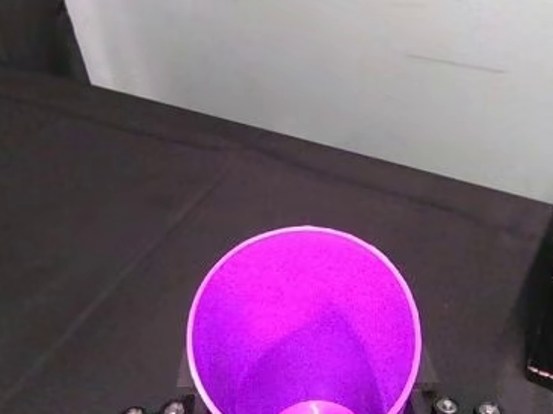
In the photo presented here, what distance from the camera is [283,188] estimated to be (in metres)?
0.477

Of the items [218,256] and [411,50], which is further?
[411,50]

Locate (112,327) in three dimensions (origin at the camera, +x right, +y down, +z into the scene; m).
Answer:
(-0.106, 0.078, 0.388)

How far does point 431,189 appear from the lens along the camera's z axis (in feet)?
1.499

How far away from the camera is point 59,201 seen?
0.493 meters

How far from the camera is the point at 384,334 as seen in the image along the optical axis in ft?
0.582

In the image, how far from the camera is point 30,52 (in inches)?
34.66

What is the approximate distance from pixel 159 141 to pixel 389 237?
238 mm

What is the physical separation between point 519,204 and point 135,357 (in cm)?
28.6

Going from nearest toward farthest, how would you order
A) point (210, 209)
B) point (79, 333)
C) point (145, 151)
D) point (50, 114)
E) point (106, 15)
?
point (79, 333)
point (210, 209)
point (145, 151)
point (50, 114)
point (106, 15)

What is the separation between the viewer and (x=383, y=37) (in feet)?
2.360

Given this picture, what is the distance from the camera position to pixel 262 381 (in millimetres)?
198

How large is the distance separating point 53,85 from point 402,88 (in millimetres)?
420

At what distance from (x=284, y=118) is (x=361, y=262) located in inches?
29.06

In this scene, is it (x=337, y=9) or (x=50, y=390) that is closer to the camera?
(x=50, y=390)

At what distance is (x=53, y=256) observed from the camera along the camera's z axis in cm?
44.4

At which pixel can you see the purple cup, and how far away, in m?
(305, 351), 0.196 m

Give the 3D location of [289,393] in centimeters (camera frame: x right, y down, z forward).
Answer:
(0.4, 6.4, 20.9)
